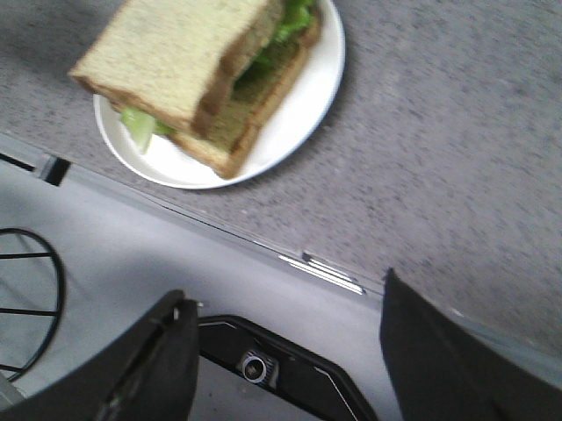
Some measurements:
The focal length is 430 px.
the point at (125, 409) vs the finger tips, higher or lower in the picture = Lower.
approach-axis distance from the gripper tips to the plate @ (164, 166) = 202mm.
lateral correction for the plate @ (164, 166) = 86mm to the left.
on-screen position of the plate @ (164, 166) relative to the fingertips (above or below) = Above.
